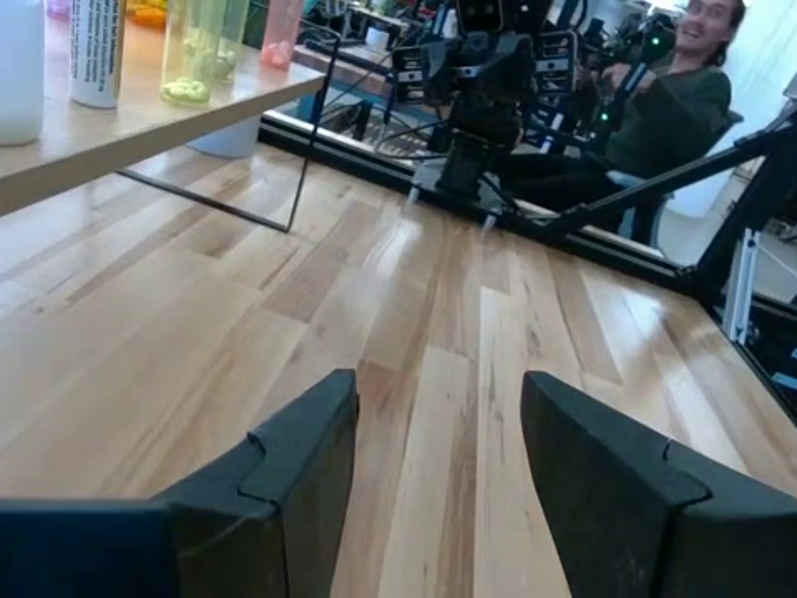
### For alignment with the white bottle at [95, 57], what lateral step should the arm take? Roughly is fine.
Left by 125 millimeters.

### Looking at the wrist camera feed, what's the up/down separation between the white bottle at [95, 57] and the gripper's pointing line? Roughly is fine.
Up by 74 millimeters.

